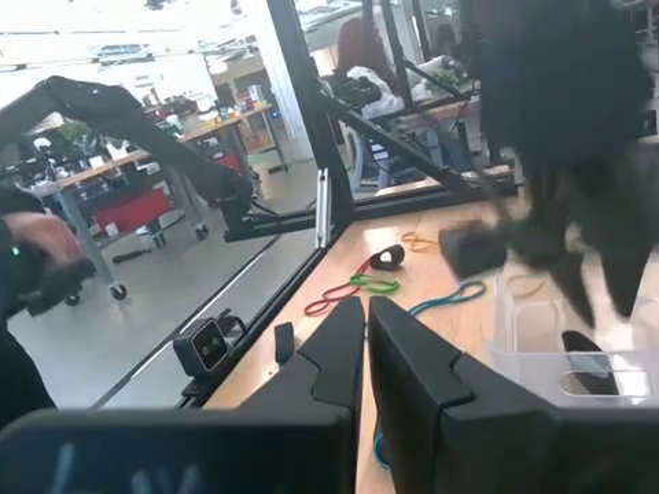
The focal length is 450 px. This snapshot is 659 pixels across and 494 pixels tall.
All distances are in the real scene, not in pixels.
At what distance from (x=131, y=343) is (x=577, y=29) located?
239.2cm

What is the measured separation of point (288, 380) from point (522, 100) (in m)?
0.18

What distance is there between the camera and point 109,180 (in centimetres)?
319.6

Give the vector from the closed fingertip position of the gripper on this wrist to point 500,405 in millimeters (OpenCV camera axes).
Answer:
(13, 2, -53)

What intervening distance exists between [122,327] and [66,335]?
44.5 centimetres

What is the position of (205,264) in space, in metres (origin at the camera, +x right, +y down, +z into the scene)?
(-0.863, 0.119, 3.073)

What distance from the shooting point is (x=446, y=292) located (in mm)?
487

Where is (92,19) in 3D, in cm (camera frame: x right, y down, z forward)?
(-220.0, -211.2, 405.8)

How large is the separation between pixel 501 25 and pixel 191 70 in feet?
15.91

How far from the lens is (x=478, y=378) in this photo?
0.06 m

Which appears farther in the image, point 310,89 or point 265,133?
point 265,133

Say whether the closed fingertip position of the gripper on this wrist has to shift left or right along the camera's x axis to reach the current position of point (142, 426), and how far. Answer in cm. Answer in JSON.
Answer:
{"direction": "left", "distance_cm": 2.3}

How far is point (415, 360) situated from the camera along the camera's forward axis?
73 mm

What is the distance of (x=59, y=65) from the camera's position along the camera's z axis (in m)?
3.97

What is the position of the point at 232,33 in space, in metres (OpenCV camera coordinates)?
(-0.994, -2.193, 4.526)

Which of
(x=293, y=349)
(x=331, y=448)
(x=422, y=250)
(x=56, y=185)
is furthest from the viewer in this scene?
(x=56, y=185)

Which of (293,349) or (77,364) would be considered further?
(77,364)

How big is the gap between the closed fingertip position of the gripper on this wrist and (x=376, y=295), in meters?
0.43

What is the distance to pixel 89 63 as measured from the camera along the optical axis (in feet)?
13.43

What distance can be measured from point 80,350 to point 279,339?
228.8 cm

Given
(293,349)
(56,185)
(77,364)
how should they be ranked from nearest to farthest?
(293,349) → (77,364) → (56,185)

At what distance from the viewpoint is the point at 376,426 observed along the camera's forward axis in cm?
33.4

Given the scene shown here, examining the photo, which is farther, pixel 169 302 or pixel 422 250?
pixel 169 302

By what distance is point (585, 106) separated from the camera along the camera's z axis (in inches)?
7.37

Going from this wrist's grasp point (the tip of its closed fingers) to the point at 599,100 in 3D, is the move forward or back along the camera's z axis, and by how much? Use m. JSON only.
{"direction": "forward", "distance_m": 0.075}

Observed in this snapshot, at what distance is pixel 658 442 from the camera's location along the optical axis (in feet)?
0.11
